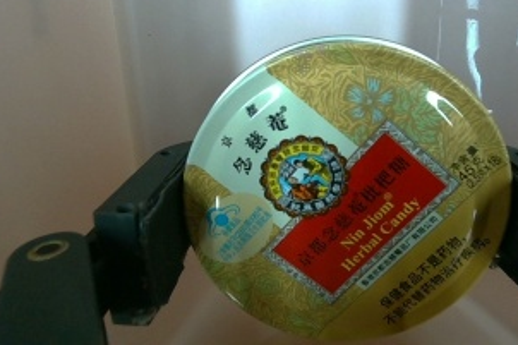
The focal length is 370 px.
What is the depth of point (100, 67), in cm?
12.4
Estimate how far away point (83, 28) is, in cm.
12.1
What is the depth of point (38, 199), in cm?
13.8
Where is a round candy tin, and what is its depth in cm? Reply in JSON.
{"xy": [347, 169], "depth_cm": 6.9}
